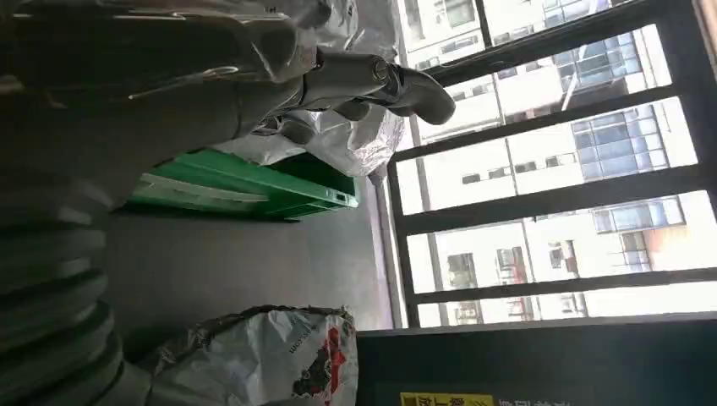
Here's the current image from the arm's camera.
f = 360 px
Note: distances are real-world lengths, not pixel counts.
Give an estimate of the distance between the spot at (378, 342) and the spot at (339, 194). Answer in a sentence.
That's roughly 175 mm.

What's the range from the camera to the spot at (610, 383)? Tell me briefly.
About 312 mm from the camera.

depth from camera for the spot at (378, 342)
Tell me briefly.
Roughly 405 mm from the viewpoint.

From the spot at (538, 385), how far is the spot at (695, 363)? Answer in a sentence.
They're about 121 mm apart.

What's the distance from my viewpoint to the spot at (695, 363)? Answer in a sentence.
It's roughly 289 mm from the lens.

Depth comparison between the spot at (339, 194) and the spot at (573, 389): which is farther? Answer in a sentence.
The spot at (339, 194) lies farther out.

Which of the spot at (538, 385) or the spot at (147, 353) is the shorter distance from the camera? Answer in a sentence.
The spot at (147, 353) is the nearer one.

